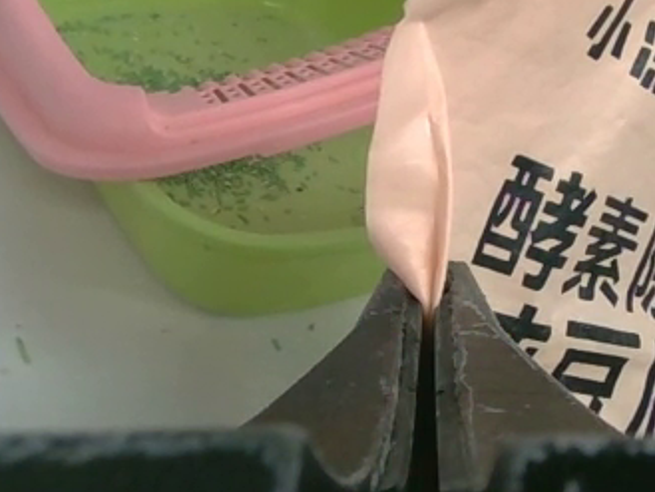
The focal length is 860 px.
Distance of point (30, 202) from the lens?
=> 19.2 inches.
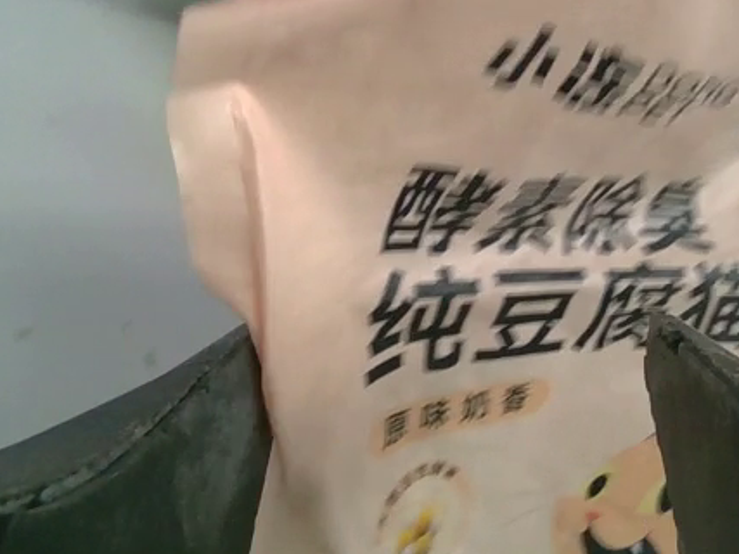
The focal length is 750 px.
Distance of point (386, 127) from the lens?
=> 4.9 inches.
